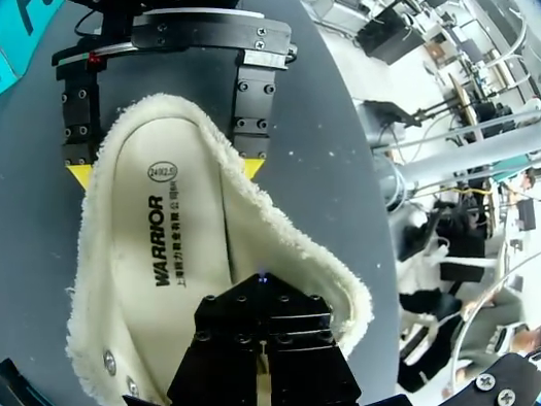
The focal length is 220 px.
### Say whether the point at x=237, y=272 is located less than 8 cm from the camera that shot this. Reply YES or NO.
NO

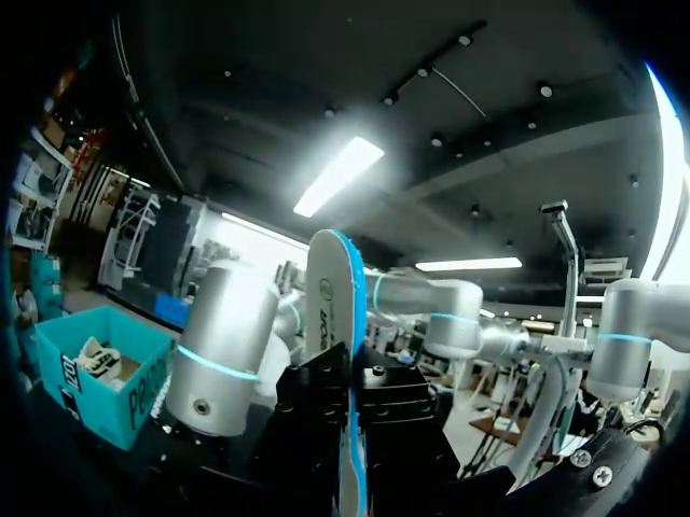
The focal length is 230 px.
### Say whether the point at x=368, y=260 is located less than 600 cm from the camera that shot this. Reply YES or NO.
YES

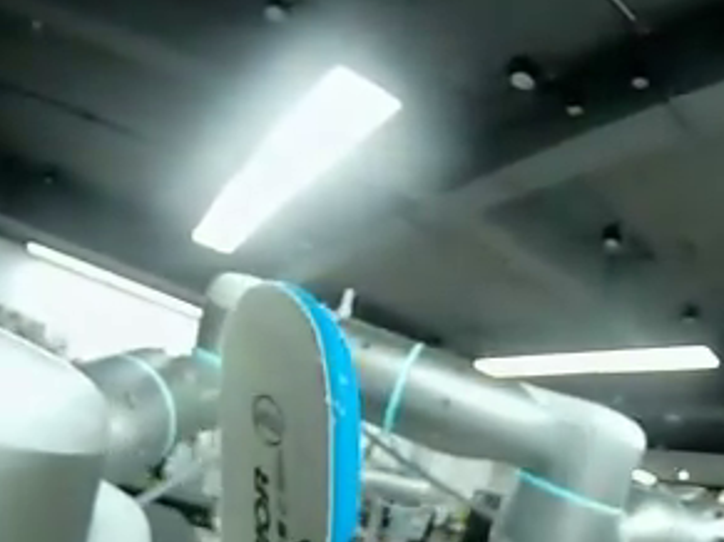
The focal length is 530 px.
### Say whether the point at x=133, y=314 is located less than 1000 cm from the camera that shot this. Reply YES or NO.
YES

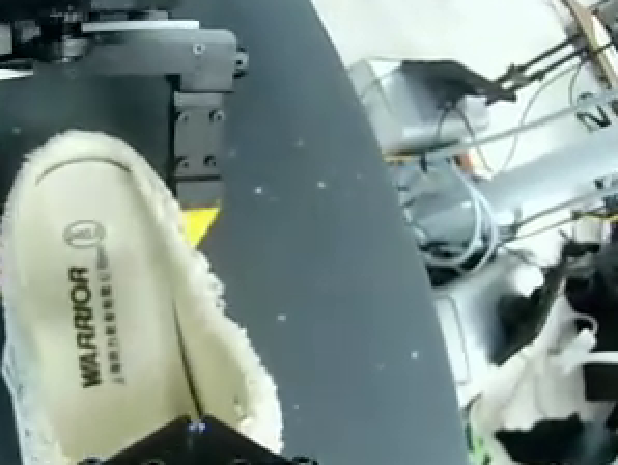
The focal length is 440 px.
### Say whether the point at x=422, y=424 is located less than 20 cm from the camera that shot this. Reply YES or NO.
NO

